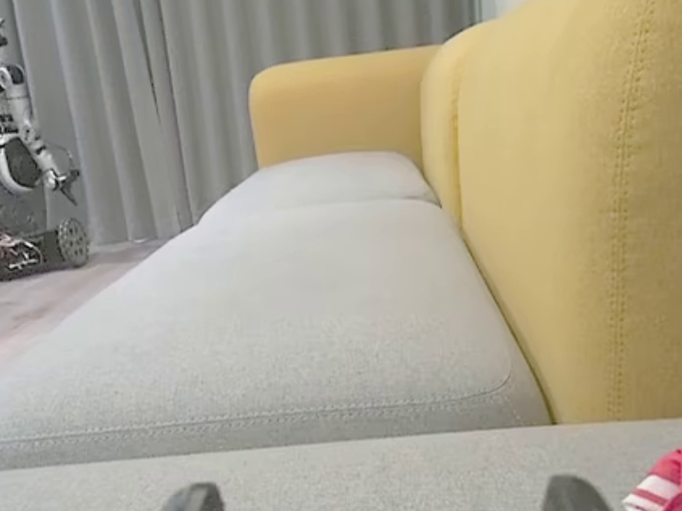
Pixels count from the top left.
Query: is the camera less than 49 cm away from pixel x=555, y=45
Yes or no?
Result: No
Query: How much distance separates the camera from pixel x=297, y=305? Use a full sentence.
Result: The picture puts pixel x=297, y=305 at a depth of 84.7 cm.
Query: Say how far pixel x=486, y=386 is from pixel x=523, y=36. Use a full sentence.
Result: Going straight from pixel x=486, y=386 to pixel x=523, y=36 covers 41.4 cm.
Query: what is distance of pixel x=486, y=386 to the camera
Use a full sentence.
Result: Measured from the camera, pixel x=486, y=386 is 67.0 cm away.
Query: What is the direct line distance between pixel x=555, y=45 and pixel x=344, y=118? Use a full sentence.
Result: A straight line from pixel x=555, y=45 to pixel x=344, y=118 would be 226.9 cm long.
Query: What's the 3D distance pixel x=457, y=244 to pixel x=297, y=305? Use a full sentence.
Result: Pixel x=457, y=244 and pixel x=297, y=305 sit about 45.0 cm from each other.
